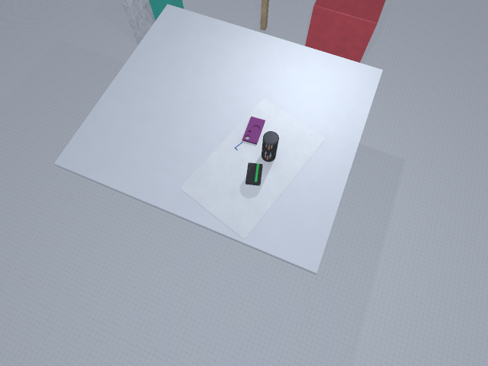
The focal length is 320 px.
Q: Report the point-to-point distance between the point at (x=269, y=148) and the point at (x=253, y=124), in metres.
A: 0.19 metres
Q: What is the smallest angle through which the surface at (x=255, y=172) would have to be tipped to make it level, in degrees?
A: 0°
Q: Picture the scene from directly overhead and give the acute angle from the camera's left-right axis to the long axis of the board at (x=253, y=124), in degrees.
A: 72°
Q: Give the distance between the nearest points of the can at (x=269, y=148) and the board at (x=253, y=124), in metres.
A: 0.04 metres
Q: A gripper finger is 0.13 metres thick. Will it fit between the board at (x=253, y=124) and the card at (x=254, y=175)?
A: no
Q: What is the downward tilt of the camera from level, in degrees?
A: 68°
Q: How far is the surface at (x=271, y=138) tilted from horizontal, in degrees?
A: 0°
